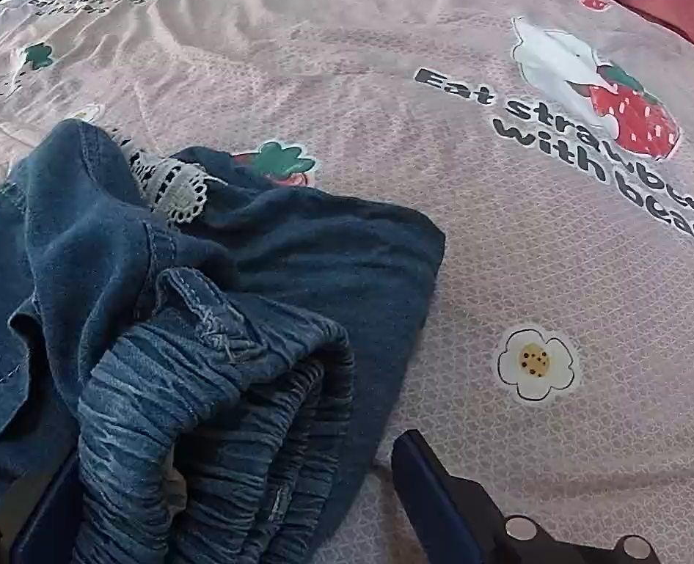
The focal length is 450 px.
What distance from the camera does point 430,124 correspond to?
0.239 metres

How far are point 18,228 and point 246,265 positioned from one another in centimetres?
8.2

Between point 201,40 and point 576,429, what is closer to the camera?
point 576,429

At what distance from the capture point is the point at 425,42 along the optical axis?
0.303 meters

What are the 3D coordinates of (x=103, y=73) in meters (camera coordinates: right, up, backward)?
(-0.182, 0.172, -0.291)

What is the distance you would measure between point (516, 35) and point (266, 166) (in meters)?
0.254

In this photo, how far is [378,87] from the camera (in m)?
0.262

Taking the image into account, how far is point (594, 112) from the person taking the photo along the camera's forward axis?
0.262 metres

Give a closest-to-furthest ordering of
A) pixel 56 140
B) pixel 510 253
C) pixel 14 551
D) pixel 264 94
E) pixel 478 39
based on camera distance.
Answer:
pixel 14 551 → pixel 56 140 → pixel 510 253 → pixel 264 94 → pixel 478 39

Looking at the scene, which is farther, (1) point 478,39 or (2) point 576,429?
(1) point 478,39

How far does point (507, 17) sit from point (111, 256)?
0.390 m

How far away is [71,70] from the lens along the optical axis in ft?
0.988

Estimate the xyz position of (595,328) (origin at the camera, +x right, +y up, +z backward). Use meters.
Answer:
(0.104, -0.016, -0.165)

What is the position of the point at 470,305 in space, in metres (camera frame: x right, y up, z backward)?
(0.048, -0.008, -0.170)

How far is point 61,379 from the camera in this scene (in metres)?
0.089

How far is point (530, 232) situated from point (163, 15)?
14.57 inches

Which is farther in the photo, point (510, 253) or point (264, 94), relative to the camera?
point (264, 94)

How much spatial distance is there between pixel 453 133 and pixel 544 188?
0.058m

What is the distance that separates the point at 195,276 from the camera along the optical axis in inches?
3.96

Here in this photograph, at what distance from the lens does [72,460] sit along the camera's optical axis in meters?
0.076

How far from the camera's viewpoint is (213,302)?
97 mm

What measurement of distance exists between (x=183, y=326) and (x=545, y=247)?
0.162 m

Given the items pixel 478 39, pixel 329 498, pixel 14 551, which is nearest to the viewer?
pixel 14 551
